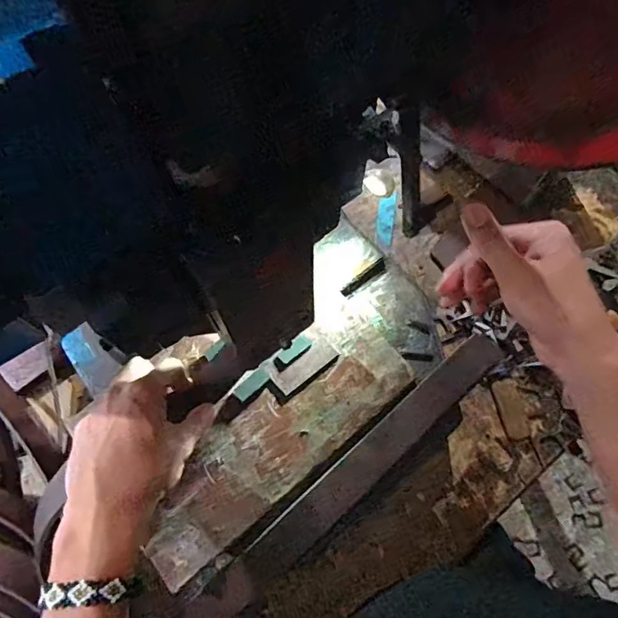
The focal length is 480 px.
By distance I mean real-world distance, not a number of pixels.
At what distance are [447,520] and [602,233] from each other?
0.424 m

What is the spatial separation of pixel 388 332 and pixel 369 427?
0.104m

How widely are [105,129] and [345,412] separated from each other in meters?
0.299

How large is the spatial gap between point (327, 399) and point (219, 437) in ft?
0.339

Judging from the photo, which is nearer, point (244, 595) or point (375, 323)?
point (244, 595)

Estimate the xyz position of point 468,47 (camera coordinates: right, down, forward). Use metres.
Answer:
(0.089, -0.146, 0.269)

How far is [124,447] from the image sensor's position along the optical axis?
0.332 meters

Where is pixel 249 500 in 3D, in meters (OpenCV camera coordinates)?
(-0.051, 0.165, 0.413)

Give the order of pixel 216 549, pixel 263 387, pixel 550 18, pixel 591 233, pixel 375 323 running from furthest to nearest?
pixel 591 233, pixel 375 323, pixel 263 387, pixel 216 549, pixel 550 18

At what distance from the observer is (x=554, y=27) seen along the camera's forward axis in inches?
9.20

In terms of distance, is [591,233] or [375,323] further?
[591,233]

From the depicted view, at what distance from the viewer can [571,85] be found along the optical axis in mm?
237

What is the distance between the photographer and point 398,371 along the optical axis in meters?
0.454

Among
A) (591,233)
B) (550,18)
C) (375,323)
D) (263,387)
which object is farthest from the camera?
(591,233)

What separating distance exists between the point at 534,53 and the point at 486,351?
0.305 meters

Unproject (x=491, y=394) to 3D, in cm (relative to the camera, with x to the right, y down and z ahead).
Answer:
(21.1, 9.9, 55.5)

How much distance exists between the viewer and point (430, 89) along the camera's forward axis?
0.291 m

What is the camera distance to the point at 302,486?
16.52 inches

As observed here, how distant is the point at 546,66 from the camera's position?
244 millimetres

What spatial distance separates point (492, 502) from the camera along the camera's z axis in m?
0.515

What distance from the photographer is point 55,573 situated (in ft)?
0.975

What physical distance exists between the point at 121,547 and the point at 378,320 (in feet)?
1.003

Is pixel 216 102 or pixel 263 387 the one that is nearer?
pixel 216 102
